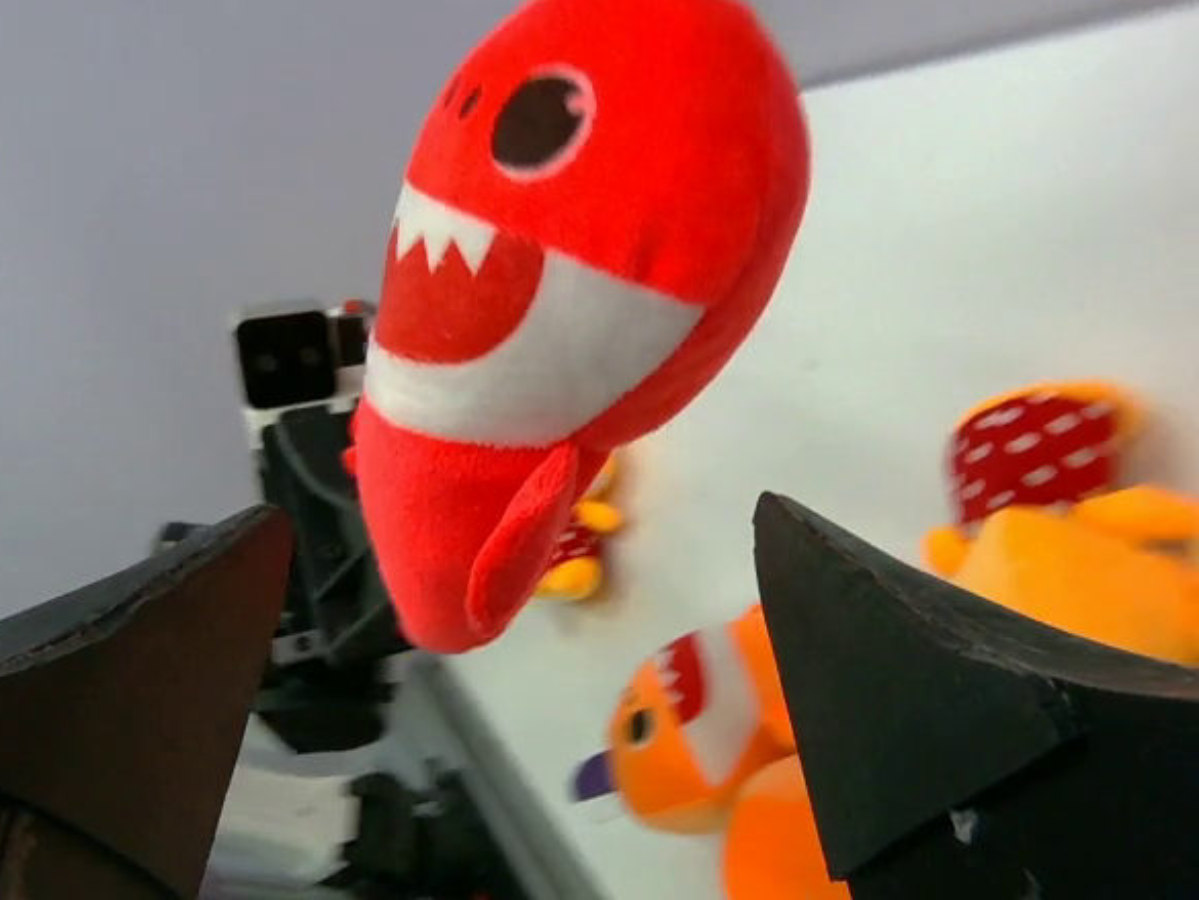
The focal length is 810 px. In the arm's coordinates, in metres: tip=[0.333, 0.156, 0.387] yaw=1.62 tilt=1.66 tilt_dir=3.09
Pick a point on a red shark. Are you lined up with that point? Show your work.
Red shark: pixel (605, 193)
Where the gripper would land, going straight down: right of the image
Gap right in the image ≈ 0.042 m, after correcting for the viewing angle (in raw pixels, the point is left of the landing spot)
Gap up in the image ≈ 0.047 m
Image right, in the arm's axes = (cos(yaw), sin(yaw)) = (cos(1.62), sin(1.62)) = (-0.049, 0.999)
Image up, in the arm's axes = (-sin(yaw), cos(yaw)) = (-0.999, -0.049)
Move = gap right × image right + gap up × image up = 0.042 × (-0.049, 0.999) + 0.047 × (-0.999, -0.049) = (-0.049, 0.040) m
Goal = tip + move = (0.333, 0.156) + (-0.049, 0.040) = (0.284, 0.196) m
Distance to move = √((-0.049)² + 0.040²) = 0.063 m
Lined up (within 0.02 m)? 0.063 ≥ 0.02, so no
